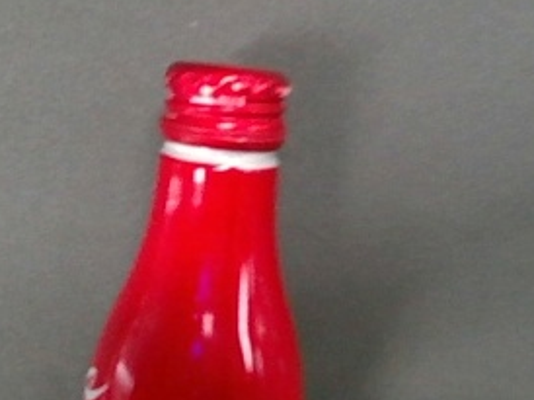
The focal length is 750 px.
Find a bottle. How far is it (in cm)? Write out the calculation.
Pixel: (193, 395)
Edge pixels: (99, 346), (297, 356)
Size in pixels = sqrt((297 - 99)^2 + (356 - 346)^2) = 198 px
Actual size ≈ 4.4 cm
Depth = focal length * actual size / size in pixels = 750 * 4.4 / 198 = 16.7 cm
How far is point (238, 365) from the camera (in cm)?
15.8
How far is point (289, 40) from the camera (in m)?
0.194
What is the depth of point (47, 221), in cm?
20.0
